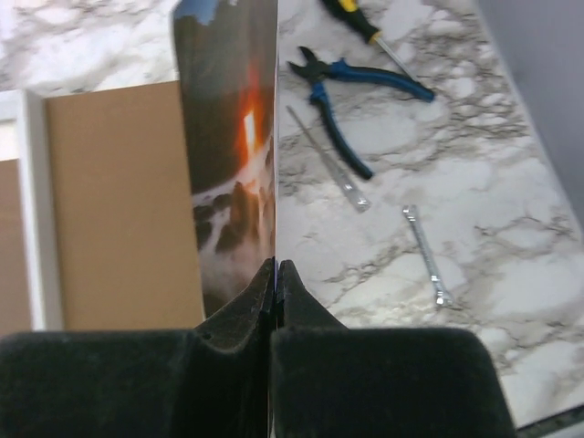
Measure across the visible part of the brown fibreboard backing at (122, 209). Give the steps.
Real size ≈ 15.2 cm
Endpoints: (56, 216), (190, 203)
Size in the image = √((190 − 56)² + (216 − 203)²) = 135 px
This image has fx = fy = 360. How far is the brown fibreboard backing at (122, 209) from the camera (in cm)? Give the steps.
Depth = focal length × real size / size in the image = 360 × 15.2 / 135 = 40.5 cm
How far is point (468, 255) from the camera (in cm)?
36.3
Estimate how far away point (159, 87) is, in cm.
38.9
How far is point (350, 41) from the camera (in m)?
0.377
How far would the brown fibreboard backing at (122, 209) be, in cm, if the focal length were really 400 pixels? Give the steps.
Depth = focal length × real size / size in the image = 400 × 15.2 / 135 = 45.0 cm
